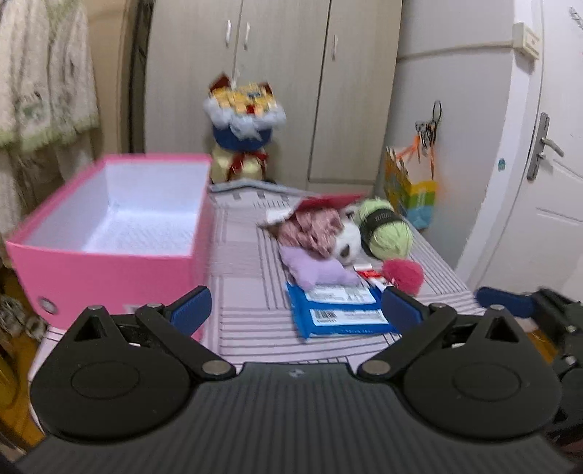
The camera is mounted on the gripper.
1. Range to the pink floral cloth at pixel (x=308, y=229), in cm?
The depth is 34.2 centimeters.
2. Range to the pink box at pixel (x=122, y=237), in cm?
The depth is 36.9 centimeters.
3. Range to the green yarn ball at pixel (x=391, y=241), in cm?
The depth is 40.3 centimeters.
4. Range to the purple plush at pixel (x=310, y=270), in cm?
The depth is 31.8 centimeters.
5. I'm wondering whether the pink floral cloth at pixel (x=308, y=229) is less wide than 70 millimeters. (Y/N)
Y
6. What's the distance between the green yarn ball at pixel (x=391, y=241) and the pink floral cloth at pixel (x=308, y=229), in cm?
About 14.7 centimeters apart.
